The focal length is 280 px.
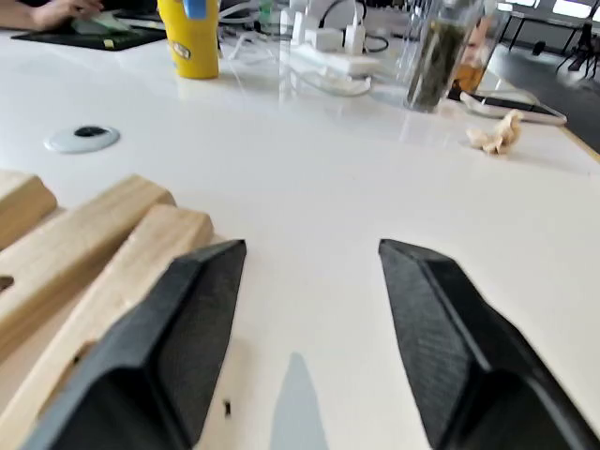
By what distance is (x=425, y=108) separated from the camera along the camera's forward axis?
1.378 feet

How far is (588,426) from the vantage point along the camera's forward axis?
0.045 metres

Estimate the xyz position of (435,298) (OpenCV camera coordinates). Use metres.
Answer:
(0.029, 0.013, 0.062)

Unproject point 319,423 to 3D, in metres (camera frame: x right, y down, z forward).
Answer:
(0.006, 0.072, 0.112)

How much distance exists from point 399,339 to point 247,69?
1.651 ft

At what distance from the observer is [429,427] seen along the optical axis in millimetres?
65

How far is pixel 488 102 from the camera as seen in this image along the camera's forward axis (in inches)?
17.32

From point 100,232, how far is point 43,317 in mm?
46

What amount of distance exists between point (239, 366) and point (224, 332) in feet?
0.177

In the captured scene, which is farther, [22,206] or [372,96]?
[372,96]

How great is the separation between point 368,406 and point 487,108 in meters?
0.474

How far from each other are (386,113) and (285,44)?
0.379m

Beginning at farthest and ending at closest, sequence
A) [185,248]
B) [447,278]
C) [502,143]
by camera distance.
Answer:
[502,143] > [185,248] > [447,278]

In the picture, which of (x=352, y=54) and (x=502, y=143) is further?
(x=352, y=54)

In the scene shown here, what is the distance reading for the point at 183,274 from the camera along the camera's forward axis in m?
0.067

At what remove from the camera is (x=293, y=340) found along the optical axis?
13.7 cm

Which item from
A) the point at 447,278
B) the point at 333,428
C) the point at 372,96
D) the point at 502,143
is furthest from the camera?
the point at 372,96

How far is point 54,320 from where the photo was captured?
0.433 ft

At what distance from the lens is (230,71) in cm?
44.7

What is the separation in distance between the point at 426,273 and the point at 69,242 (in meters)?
0.166

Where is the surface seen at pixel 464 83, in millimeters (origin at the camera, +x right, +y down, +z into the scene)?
(279, -270, 494)

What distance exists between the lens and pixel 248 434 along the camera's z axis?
10.7cm

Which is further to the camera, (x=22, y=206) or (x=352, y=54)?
(x=352, y=54)
